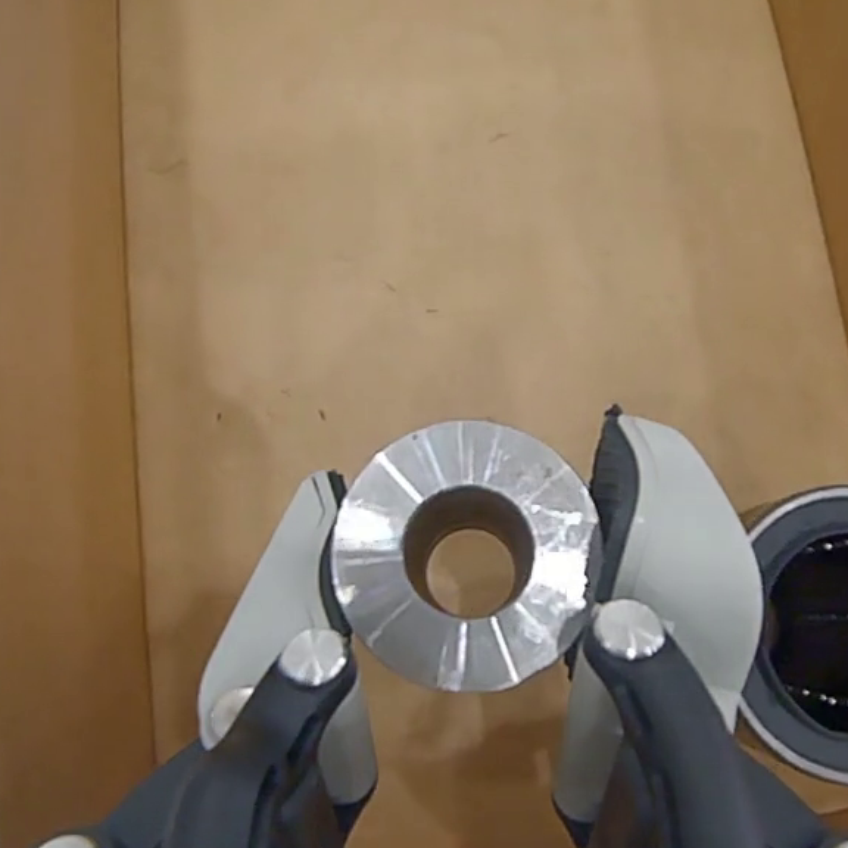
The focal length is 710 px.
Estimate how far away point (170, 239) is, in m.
0.197
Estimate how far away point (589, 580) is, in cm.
10.6
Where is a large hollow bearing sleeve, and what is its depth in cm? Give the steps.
Location: (457, 474)
Edges: (442, 690), (480, 421)
Size in the image = √((480 − 442)² + (690 − 421)²) = 272 px
Physical size ≈ 4.1 cm
Depth = focal length × physical size ÷ size in the image = 710 × 4.1 ÷ 272 = 10.7 cm
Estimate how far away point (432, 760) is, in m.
0.180
